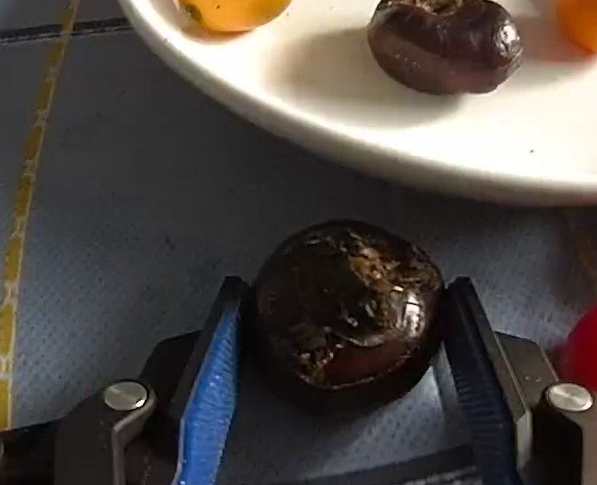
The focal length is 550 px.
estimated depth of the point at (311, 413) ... 111 millimeters.
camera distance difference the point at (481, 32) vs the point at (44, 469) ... 67 millimeters.
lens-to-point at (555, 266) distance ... 138 millimeters.
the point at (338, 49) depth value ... 167 millimeters.
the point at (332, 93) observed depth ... 153 millimeters.
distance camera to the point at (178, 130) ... 161 millimeters.
